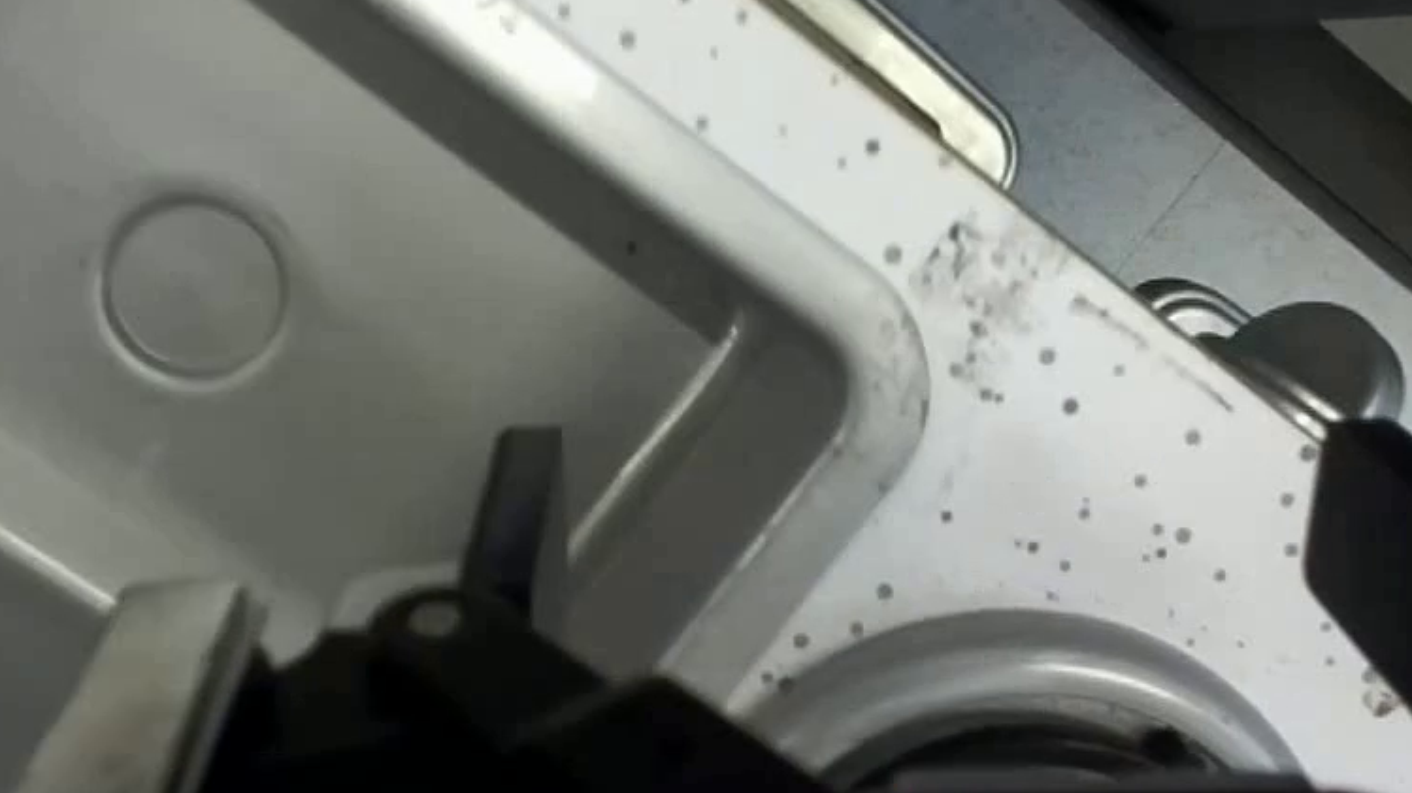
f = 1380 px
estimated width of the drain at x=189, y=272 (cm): 4
